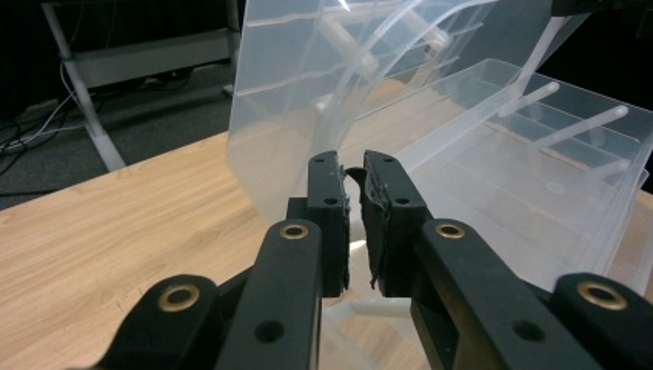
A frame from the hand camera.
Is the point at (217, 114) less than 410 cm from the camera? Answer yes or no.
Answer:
yes
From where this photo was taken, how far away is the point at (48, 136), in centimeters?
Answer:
155.0 cm
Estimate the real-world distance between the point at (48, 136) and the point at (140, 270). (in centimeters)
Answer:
166.7 cm
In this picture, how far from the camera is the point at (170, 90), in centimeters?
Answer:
200.4 cm
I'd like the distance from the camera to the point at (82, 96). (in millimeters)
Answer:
1406 mm
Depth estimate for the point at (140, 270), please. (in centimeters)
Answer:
34.3 cm
